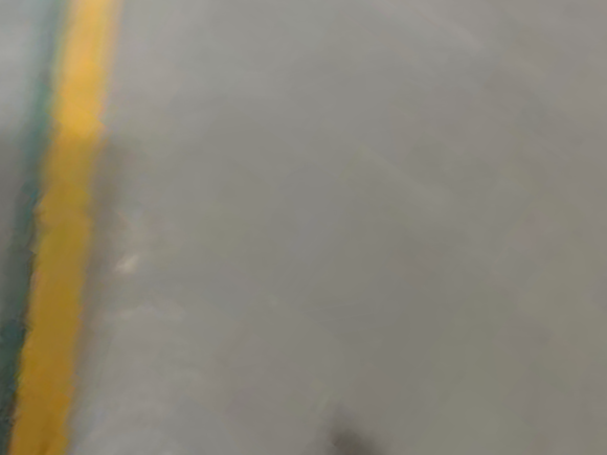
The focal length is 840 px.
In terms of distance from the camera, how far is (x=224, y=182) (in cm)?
173.4

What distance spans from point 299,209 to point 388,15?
0.64 metres

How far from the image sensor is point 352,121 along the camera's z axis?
74.89 inches

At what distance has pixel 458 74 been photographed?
204.1cm

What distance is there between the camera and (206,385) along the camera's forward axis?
156.4 cm

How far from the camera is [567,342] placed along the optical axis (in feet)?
5.46

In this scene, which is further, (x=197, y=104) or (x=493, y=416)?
(x=197, y=104)

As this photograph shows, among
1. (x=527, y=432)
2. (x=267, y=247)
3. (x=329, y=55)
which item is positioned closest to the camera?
(x=527, y=432)

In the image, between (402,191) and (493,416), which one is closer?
(493,416)

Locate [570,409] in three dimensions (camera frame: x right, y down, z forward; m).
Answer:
(0.511, 0.347, 1.562)

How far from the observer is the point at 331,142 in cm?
185.1

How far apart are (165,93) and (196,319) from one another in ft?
1.69

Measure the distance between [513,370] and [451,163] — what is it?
0.52 m

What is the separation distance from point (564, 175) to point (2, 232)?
1230 mm

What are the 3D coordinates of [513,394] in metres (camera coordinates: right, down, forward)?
(0.407, 0.324, 1.589)

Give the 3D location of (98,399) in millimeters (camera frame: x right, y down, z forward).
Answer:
(-388, 326, 1572)

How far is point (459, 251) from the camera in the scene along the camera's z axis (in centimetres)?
178.7

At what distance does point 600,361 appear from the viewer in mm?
1627

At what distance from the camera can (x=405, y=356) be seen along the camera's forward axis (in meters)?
1.64

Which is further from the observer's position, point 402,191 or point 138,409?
point 402,191

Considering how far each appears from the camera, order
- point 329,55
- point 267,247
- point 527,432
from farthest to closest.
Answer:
point 329,55, point 267,247, point 527,432

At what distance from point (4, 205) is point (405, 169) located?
87.7 centimetres

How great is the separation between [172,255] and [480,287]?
0.64 meters
